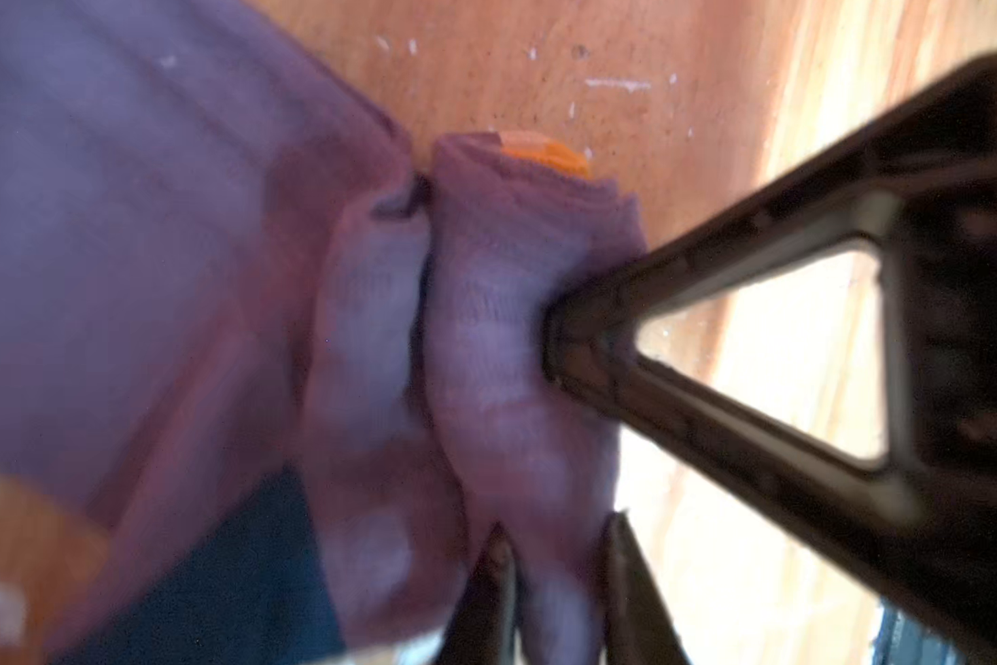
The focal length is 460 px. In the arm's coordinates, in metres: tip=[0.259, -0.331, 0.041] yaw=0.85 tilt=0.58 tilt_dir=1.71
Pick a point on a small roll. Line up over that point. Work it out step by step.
Small roll: at (511, 309)
Spot straight below the gripper: (549, 542)
Gap right in the picture: about -0.006 m
Gap up in the picture: about 0.045 m
Picture right, in the arm's axes = (cos(yaw), sin(yaw)) = (cos(0.85), sin(0.85)) = (0.660, 0.751)
Picture up, in the arm's axes = (-sin(yaw), cos(yaw)) = (-0.751, 0.660)
Move = gap right * picture right + gap up * picture up = -0.006 * (0.660, 0.751) + 0.045 * (-0.751, 0.660) = (-0.038, 0.025) m
Target = tip + move = (0.259, -0.331) + (-0.038, 0.025) = (0.221, -0.306) m
Length of the move = sqrt((-0.038)^2 + 0.025^2) = 0.045 m
Lined up already (within 0.02 m)? 0.045 >= 0.02, so no
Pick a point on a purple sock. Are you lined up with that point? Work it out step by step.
Purple sock: at (103, 202)
Spot straight below the gripper: (549, 542)
Gap right in the picture: about -0.076 m
Gap up in the picture: about 0.064 m
Picture right, in the arm's axes = (cos(yaw), sin(yaw)) = (cos(0.85), sin(0.85)) = (0.660, 0.751)
Picture up, in the arm's axes = (-sin(yaw), cos(yaw)) = (-0.751, 0.660)
Move = gap right * picture right + gap up * picture up = -0.076 * (0.660, 0.751) + 0.064 * (-0.751, 0.660) = (-0.098, -0.015) m
Target = tip + move = (0.259, -0.331) + (-0.098, -0.015) = (0.161, -0.346) m
Length of the move = sqrt((-0.098)^2 + (-0.015)^2) = 0.099 m
Lined up (within 0.02 m)? 0.099 >= 0.02, so no
